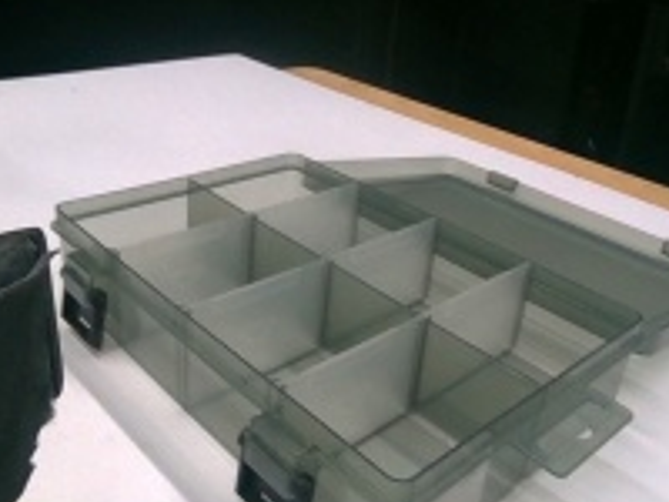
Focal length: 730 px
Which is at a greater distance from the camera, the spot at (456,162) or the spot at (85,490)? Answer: the spot at (456,162)
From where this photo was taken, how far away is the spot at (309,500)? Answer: 20.7 cm
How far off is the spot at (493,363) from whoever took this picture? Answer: 22.6 cm
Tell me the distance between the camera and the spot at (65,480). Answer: 22.8 cm
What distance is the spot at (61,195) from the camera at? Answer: 41.0 cm
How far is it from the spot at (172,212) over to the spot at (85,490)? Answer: 14.3 cm
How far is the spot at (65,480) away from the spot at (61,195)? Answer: 22.1 cm
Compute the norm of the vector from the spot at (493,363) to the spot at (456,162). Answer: 25.9 cm
